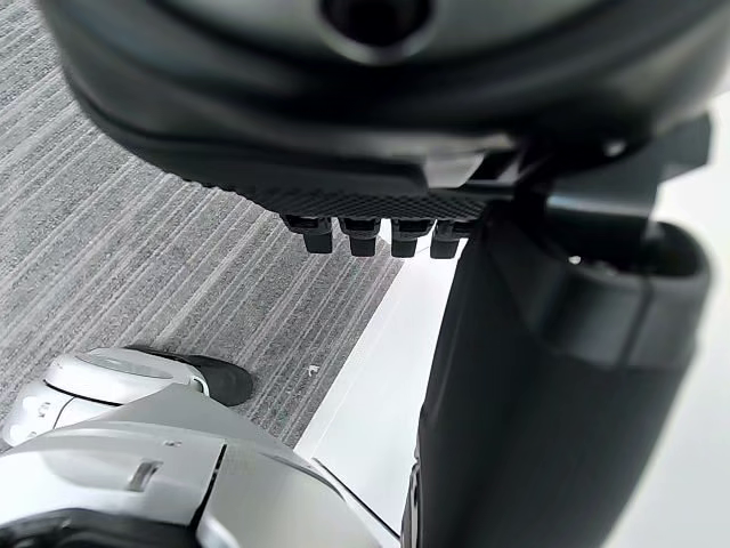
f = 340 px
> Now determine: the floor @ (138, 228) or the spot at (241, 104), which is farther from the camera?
The floor @ (138, 228)
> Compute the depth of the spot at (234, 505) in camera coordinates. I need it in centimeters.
About 8.8 cm
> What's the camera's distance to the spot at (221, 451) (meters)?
About 0.106 m
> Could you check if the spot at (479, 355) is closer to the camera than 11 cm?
Yes
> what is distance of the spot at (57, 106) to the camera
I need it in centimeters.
About 50.1 cm
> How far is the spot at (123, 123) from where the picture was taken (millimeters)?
About 51 mm
